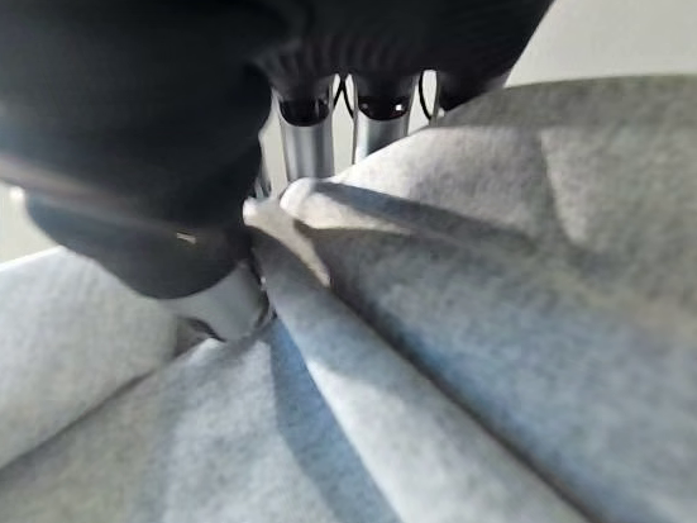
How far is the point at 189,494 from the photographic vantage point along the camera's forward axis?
0.246ft

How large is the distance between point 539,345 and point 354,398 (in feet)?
0.10

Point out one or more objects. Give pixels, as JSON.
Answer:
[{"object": "fabric", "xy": [486, 333]}]

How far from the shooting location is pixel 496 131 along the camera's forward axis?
0.08 metres

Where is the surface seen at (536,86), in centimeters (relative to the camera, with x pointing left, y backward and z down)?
(-3.6, -7.9, -3.3)

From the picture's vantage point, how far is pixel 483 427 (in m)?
0.06

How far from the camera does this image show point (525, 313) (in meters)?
0.06

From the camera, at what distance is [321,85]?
117 mm

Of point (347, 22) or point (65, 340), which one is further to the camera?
point (65, 340)

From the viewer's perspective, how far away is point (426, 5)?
0.06 metres

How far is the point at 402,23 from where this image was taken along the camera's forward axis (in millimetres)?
66

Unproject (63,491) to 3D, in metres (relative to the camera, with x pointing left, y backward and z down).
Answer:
(0.059, -0.079, 0.048)

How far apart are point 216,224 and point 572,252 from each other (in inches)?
2.37

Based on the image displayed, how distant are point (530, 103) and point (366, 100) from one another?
0.192 ft

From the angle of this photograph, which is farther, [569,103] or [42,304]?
[42,304]

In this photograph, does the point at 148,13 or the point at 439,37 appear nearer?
the point at 148,13

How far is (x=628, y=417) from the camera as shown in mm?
51

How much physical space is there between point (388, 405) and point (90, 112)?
0.190 feet
